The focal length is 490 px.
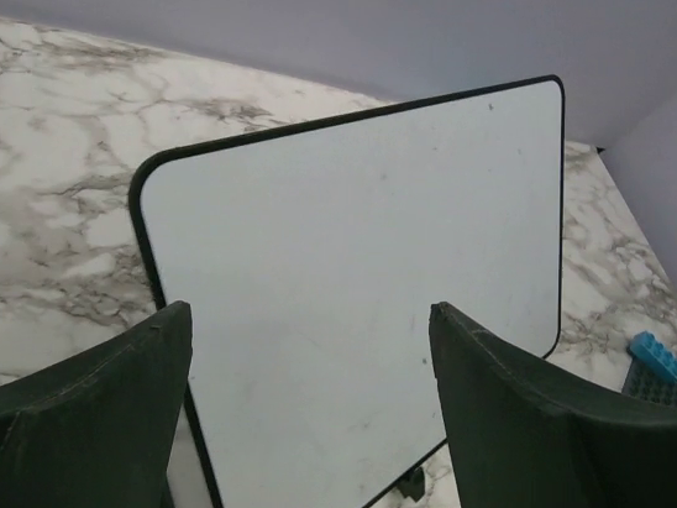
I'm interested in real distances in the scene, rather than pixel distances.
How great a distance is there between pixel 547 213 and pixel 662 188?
533 mm

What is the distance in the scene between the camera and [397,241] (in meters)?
0.349

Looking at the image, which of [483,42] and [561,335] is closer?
[561,335]

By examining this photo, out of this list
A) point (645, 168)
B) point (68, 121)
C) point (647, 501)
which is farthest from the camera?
point (645, 168)

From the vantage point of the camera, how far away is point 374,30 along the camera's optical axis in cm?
61.0

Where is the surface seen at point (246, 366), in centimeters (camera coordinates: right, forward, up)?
(-5.5, 28.6, -6.6)

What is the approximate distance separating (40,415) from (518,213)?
0.437 meters

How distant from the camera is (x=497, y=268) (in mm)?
443

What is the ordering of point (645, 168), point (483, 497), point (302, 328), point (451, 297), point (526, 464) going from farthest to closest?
point (645, 168), point (451, 297), point (302, 328), point (483, 497), point (526, 464)

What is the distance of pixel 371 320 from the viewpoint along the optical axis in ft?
1.138

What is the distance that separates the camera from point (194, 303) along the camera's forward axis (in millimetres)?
257

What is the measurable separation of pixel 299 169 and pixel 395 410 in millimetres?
211

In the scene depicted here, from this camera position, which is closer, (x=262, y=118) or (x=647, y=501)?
(x=647, y=501)

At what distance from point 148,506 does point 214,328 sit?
159 mm

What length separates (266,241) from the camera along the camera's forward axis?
0.914 ft

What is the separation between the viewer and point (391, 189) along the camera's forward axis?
335 millimetres

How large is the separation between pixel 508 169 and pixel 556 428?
0.391 m

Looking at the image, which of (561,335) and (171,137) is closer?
(171,137)

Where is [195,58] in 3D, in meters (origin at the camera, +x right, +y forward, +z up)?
(-0.174, 0.583, 0.238)

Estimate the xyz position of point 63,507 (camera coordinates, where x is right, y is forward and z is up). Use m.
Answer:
(-0.044, 0.077, -0.041)

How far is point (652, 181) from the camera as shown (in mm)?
878

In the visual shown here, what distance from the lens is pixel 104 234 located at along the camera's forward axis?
42.3cm

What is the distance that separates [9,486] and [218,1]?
1.877 ft
